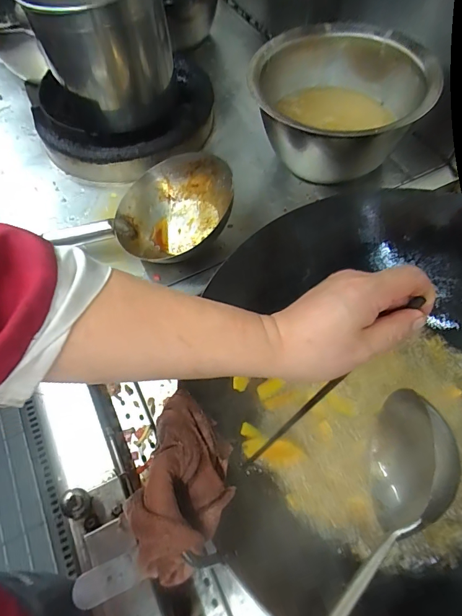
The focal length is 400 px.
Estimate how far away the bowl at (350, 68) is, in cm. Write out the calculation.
Endpoints: (249, 87), (443, 87)
True size: about 33.9 cm
Size in the image = 443 - 249 = 194 px
Distance = focal length * true size / size in the image = 400 * 33.9 / 194 = 69.9 cm
